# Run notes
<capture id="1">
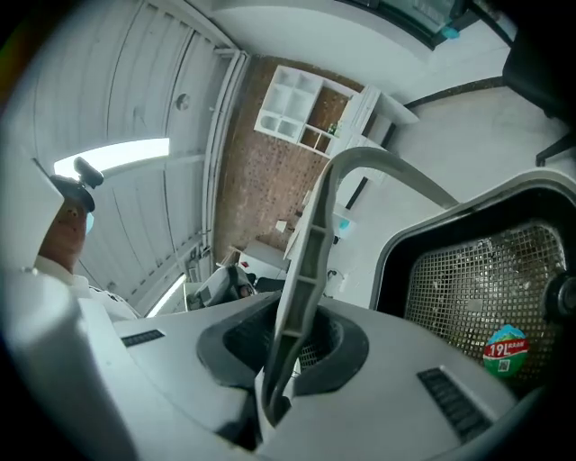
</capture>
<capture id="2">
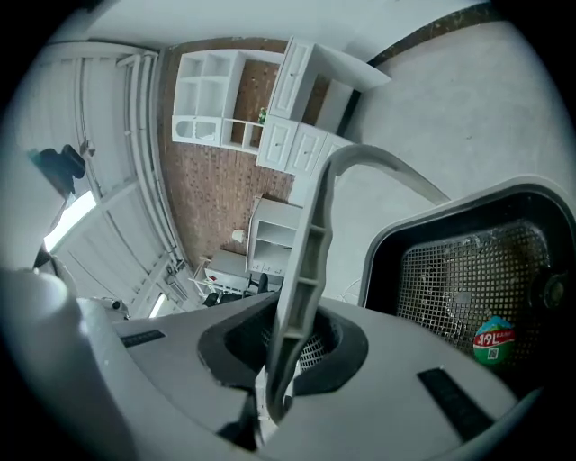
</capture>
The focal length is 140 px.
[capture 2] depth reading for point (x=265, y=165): 100 centimeters.
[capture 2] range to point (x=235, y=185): 180 centimeters.
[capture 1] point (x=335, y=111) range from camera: 157 centimeters.
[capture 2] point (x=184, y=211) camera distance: 211 centimeters.
